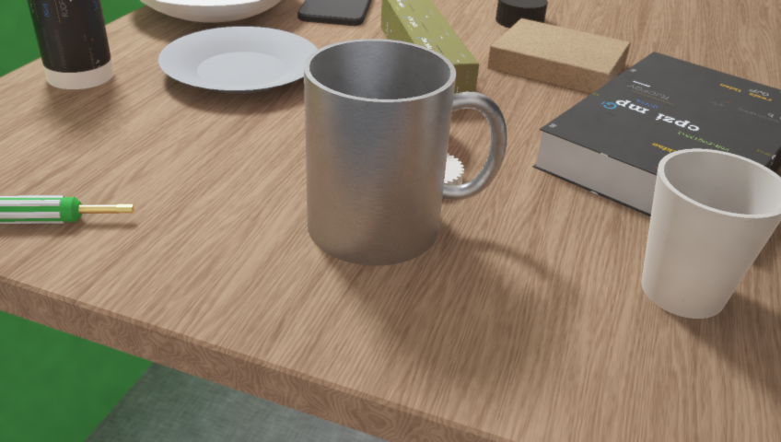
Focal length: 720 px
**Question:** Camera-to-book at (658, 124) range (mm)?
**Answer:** 540

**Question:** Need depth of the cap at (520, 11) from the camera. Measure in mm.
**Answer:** 765

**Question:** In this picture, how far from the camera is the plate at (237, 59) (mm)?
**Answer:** 668

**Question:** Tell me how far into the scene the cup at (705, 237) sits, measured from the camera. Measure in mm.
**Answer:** 376

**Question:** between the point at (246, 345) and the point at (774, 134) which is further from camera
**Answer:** point at (774, 134)

